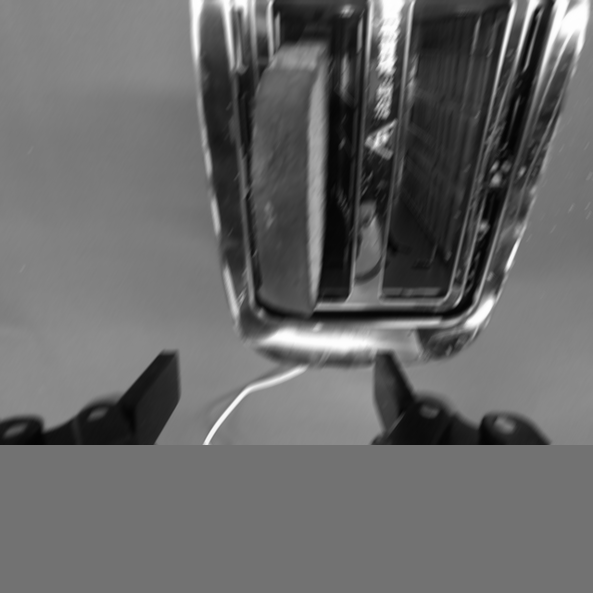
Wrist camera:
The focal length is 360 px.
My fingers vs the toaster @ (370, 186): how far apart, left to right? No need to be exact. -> 4 cm to the right
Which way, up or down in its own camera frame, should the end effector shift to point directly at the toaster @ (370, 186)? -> up
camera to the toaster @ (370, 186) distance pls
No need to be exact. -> 16 cm
